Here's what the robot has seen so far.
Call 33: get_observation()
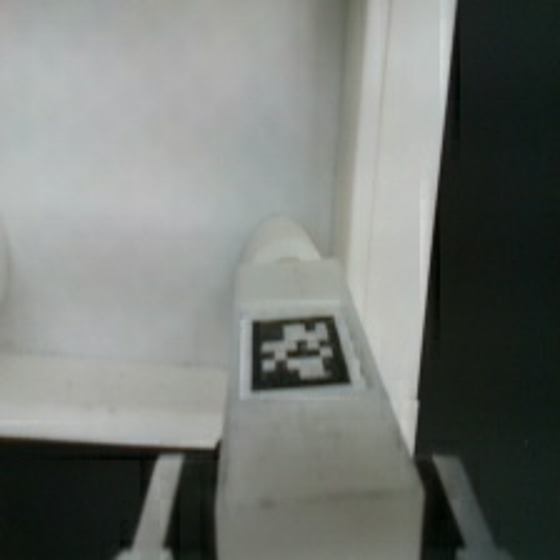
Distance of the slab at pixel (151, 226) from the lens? 0.146 metres
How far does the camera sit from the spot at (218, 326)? 0.154 metres
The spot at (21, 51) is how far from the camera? 0.134 metres
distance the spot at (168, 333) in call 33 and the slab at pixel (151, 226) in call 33 0.024 metres
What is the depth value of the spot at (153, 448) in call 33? 0.160 metres
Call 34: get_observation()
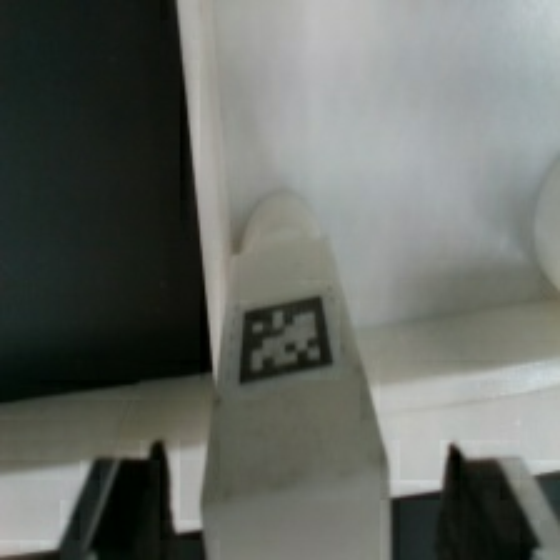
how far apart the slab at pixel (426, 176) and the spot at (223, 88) 0.078 metres
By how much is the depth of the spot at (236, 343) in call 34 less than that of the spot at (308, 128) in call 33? 0.054 metres
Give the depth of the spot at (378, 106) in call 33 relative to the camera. 0.124 metres
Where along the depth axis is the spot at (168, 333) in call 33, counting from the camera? 0.152 metres
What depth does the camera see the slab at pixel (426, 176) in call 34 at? 0.150 metres
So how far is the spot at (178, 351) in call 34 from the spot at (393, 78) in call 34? 0.103 metres
